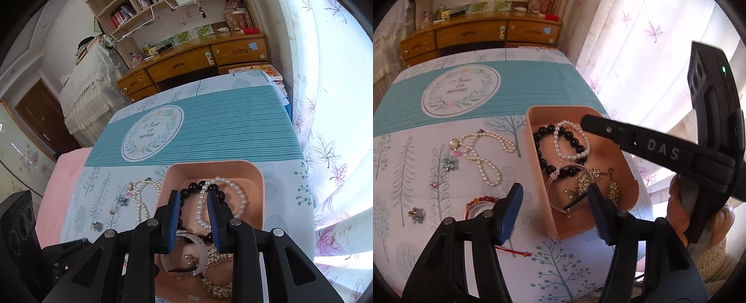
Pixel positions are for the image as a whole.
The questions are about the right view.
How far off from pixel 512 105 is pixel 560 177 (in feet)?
0.529

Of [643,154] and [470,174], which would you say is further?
[470,174]

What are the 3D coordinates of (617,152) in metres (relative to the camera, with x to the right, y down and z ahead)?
(0.094, 0.009, 0.206)

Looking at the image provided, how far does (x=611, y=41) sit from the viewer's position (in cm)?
40.0

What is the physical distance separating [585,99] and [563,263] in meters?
0.325

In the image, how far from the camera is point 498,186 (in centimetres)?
17.3

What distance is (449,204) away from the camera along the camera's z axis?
139 millimetres

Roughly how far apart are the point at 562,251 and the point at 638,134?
16.5 cm

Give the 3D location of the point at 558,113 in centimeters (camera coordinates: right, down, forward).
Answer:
(0.5, -5.2, 22.7)

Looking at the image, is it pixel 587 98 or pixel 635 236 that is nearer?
pixel 635 236

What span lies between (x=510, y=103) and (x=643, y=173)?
35.7 centimetres

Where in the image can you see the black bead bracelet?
[545,149]

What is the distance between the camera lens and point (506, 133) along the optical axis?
21.9cm

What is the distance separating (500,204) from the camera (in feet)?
0.276

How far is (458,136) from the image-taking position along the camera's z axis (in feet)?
0.634

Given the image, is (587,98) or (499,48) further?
(499,48)

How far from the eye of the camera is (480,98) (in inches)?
9.69

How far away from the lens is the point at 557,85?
0.325 m
